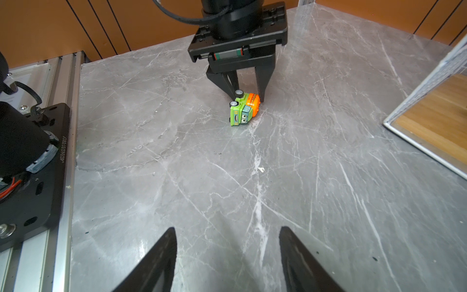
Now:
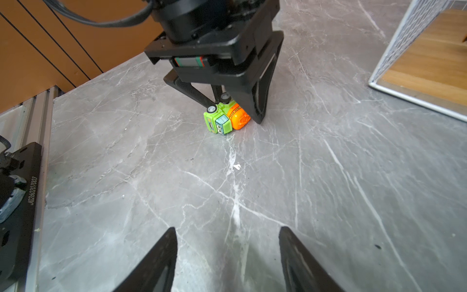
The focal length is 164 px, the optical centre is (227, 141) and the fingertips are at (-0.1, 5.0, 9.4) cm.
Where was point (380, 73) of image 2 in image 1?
[394, 116]
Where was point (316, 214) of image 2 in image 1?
[327, 223]
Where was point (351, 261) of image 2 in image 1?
[352, 266]
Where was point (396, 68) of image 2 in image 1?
[408, 115]
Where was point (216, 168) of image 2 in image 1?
[242, 167]
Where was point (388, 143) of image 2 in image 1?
[392, 178]
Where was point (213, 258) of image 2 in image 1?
[236, 242]
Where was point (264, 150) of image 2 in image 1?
[286, 160]
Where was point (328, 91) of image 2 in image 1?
[347, 120]
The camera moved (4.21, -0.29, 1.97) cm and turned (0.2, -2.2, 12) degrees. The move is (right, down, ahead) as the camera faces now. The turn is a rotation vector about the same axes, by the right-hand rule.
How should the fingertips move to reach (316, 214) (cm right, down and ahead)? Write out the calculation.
In image 1: (327, 223)
Lens distortion: small
Corrected for the turn = (327, 223) rotated by (-0.2, 2.2, -12) degrees = (352, 202)
Disparity in x = 352 - 316 = 36 px
Pixels from centre = 352 - 227 = 125 px
Depth = (focal length * move right - pixels from centre * move ahead) / disparity = (164 * 4.21 - 125 * 1.97) / 36 = (690.44 - 246.25) / 36 = 444.19 / 36 = 12.3 cm
Right of the camera ≈ 6.7 cm
Down from the camera ≈ 5.2 cm
Offset = (right, down, depth) - fingertips = (6.7, 5.2, 12.3) - (-0.1, 5.0, 9.4) = (6.8, 0.2, 2.9) cm
Between the fingers? no
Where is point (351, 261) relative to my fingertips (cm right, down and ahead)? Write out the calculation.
In image 1: (352, 266)
Lens distortion: small
Corrected for the turn = (352, 266) rotated by (-0.2, 2.2, -12) degrees = (387, 241)
Disparity in x = 387 - 351 = 36 px
Pixels from centre = 387 - 227 = 160 px
Depth = (focal length * move right - pixels from centre * move ahead) / disparity = (164 * 4.21 - 160 * 1.97) / 36 = (690.44 - 315.2) / 36 = 375.24 / 36 = 10.4 cm
Right of the camera ≈ 7.9 cm
Down from the camera ≈ 7.2 cm
Offset = (right, down, depth) - fingertips = (7.9, 7.2, 10.4) - (-0.1, 5.0, 9.4) = (8.0, 2.2, 1.0) cm
Between the fingers? no
